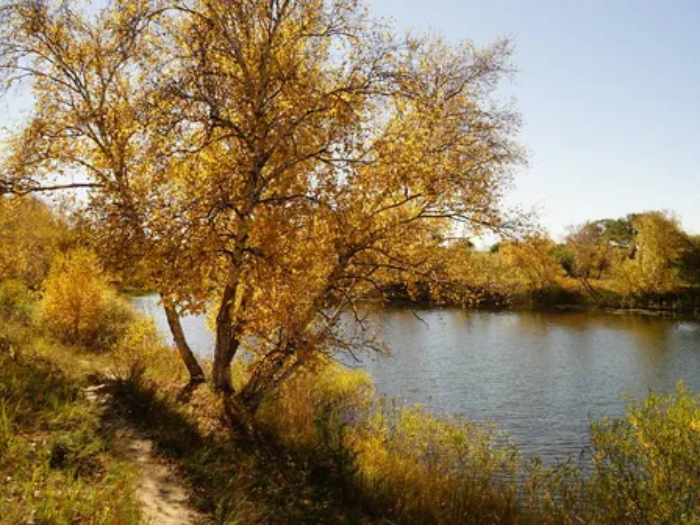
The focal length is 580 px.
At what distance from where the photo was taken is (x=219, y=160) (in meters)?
10.0

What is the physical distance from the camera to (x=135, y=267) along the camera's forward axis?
9.10 m

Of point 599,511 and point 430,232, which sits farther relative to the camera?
point 430,232

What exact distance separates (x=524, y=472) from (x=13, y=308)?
14.4 meters

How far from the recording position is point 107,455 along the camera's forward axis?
7.17 m

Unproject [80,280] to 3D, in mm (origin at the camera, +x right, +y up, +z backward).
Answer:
(-7434, -495, -15933)

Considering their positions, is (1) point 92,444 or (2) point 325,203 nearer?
(1) point 92,444

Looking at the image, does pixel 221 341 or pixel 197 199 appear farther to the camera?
pixel 221 341

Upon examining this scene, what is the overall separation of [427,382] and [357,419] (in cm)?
735

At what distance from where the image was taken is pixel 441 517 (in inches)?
345

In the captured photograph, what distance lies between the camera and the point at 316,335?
10381mm

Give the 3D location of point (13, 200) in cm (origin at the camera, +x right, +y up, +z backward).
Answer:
(-655, 120, -1124)

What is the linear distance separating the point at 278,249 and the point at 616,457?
6.14 m

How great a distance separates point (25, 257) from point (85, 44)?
15.3 metres

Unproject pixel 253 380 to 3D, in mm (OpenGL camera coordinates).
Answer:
(-1887, -2317, -11354)

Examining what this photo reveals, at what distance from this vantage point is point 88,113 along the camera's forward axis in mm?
11150

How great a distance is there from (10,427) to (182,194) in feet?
13.4

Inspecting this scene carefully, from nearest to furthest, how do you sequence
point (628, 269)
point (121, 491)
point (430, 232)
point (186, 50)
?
1. point (121, 491)
2. point (186, 50)
3. point (430, 232)
4. point (628, 269)

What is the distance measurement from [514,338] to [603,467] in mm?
24649

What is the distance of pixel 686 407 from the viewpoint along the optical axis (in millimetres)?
10376

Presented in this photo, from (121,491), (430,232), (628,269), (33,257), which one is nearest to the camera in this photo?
(121,491)

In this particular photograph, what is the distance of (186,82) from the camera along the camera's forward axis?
29.3 ft

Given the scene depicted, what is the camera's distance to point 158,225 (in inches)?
331
